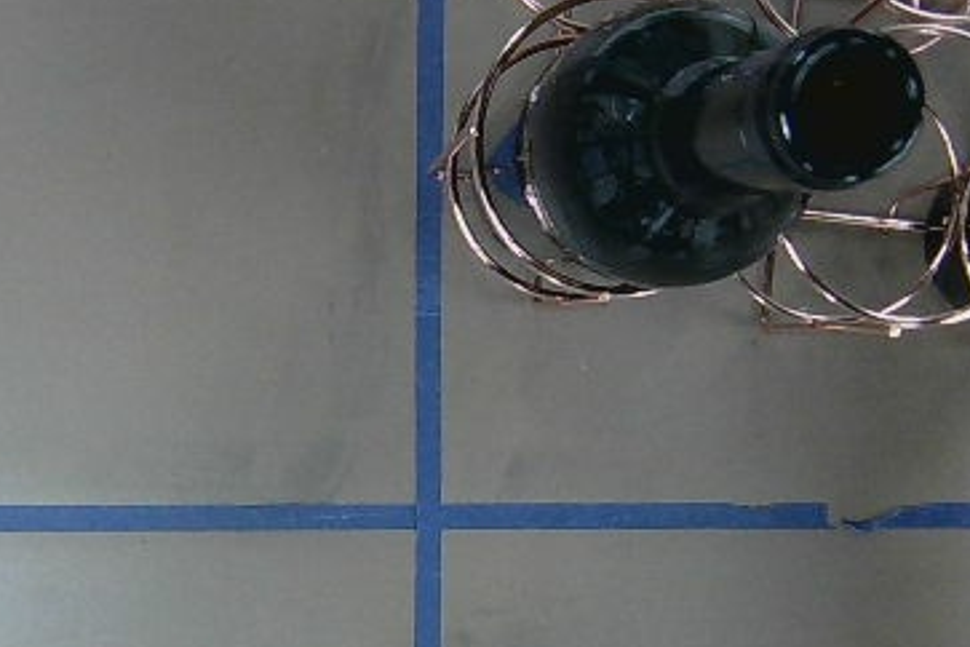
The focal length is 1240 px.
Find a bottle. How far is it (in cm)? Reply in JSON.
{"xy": [672, 143], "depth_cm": 27.2}
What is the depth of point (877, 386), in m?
0.47
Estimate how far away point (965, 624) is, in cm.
47.9
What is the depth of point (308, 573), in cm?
46.9
